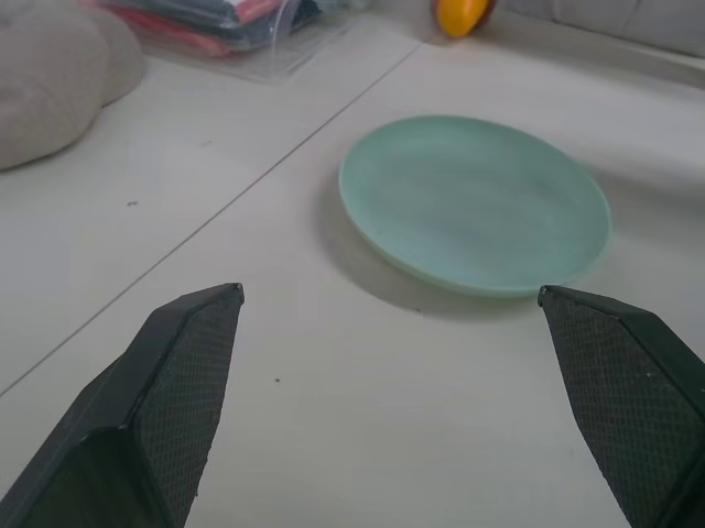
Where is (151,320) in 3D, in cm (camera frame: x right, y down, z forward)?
(-3.5, 1.0, 7.5)

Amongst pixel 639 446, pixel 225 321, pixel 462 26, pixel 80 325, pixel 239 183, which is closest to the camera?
pixel 639 446

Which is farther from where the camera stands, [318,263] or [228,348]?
[318,263]

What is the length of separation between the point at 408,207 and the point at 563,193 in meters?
0.123

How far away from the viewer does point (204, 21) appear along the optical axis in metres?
0.449

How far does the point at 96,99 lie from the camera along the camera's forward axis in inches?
14.44

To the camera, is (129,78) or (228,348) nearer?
(228,348)

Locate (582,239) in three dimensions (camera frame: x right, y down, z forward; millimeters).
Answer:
(155, -18, 293)

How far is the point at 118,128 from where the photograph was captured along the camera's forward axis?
36.7cm

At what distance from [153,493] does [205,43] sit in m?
0.502

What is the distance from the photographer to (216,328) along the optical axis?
0.284ft

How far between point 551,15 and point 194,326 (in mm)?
736

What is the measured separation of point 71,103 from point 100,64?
5.9cm

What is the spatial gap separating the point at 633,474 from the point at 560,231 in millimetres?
262

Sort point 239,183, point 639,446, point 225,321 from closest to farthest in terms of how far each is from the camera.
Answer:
point 639,446 < point 225,321 < point 239,183

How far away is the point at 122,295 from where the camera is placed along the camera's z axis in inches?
9.93

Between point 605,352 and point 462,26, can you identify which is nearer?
point 605,352

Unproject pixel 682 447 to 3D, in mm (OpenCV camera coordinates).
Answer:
(46, 25, 60)

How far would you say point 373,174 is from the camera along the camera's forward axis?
1.054 feet

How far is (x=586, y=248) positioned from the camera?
0.286 m

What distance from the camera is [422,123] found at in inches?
14.22

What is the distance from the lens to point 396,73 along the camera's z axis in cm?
47.8

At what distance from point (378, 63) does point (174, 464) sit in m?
0.502
